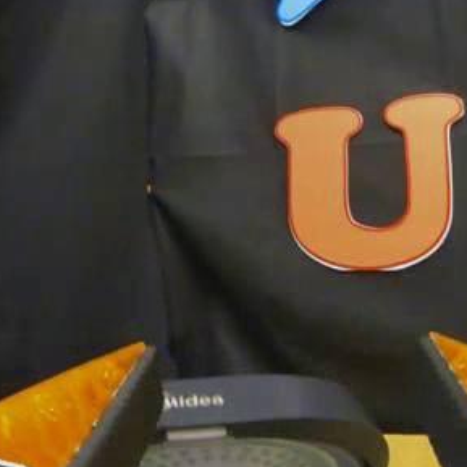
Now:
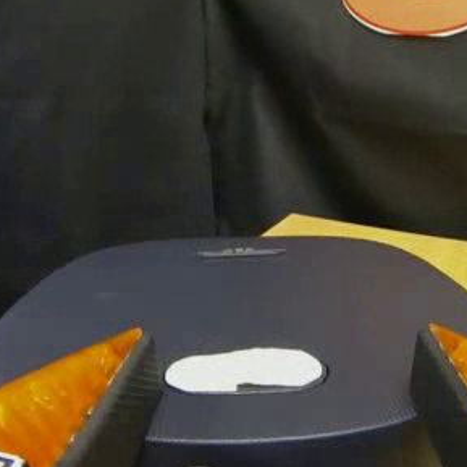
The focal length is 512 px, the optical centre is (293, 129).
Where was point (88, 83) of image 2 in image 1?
[50, 313]
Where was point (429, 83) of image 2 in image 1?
[386, 310]
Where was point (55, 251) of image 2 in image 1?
hidden
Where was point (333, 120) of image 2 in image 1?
[296, 345]
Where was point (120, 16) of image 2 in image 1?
[74, 246]
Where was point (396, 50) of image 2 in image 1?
[351, 284]
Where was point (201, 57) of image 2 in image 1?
[158, 279]
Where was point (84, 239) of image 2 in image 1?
hidden
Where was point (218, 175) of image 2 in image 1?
hidden
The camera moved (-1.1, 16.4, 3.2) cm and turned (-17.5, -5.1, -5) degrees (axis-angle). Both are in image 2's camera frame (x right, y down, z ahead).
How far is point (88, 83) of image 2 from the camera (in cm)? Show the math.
Match in image 1: (50, 313)
Lens distortion: too large to triangulate
Depth by eye ~ 82.5 cm
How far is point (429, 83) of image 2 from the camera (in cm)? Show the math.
Match in image 1: (386, 310)
Lens distortion: too large to triangulate
Depth by eye ~ 70.5 cm
